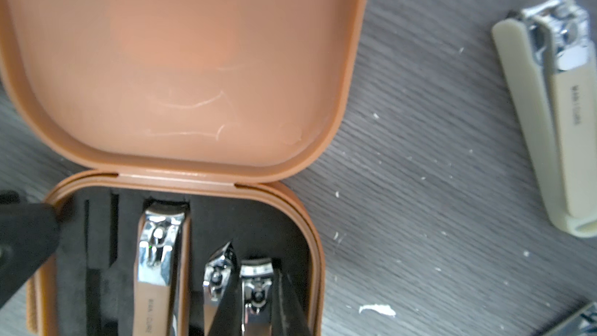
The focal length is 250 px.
For the fingers to line up with the small clipper at (257, 298), the hand should shift 3mm to the left.
Lining the jaws up with the large clipper at (158, 265) requires a translation of 38mm to the left and 14mm up.
